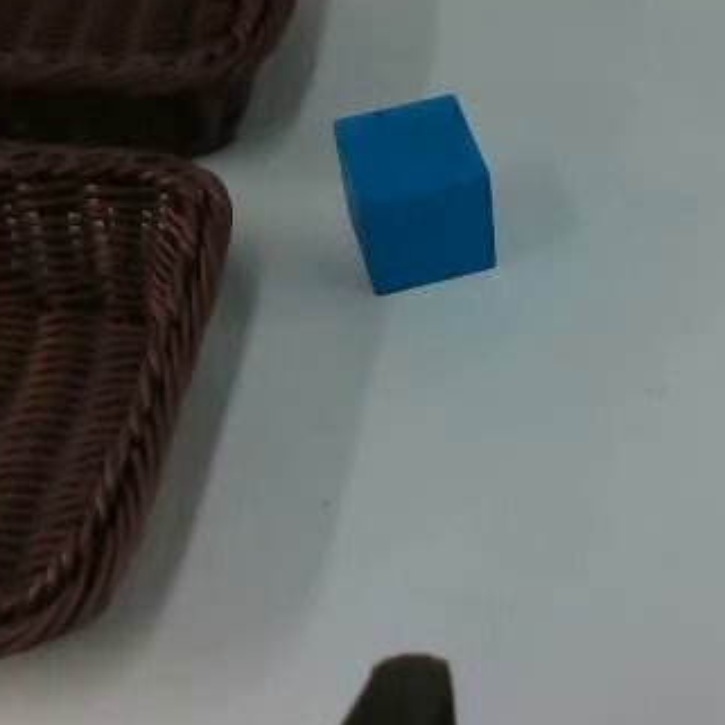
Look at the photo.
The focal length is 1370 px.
Input: Is the blue cube located at (414, 170) narrow enough to go between the gripper's fingers at their full opening of 120 millimetres? Reply YES or NO.
Output: YES.
Input: Which horizontal direction in the frame leads the basket located at (3, 301) to the blue cube located at (414, 170)?
Output: Right.
Input: If the robot picked up the basket located at (3, 301), which way would it have to carry it in the image to reach the blue cube located at (414, 170), down or up?
Output: Up.
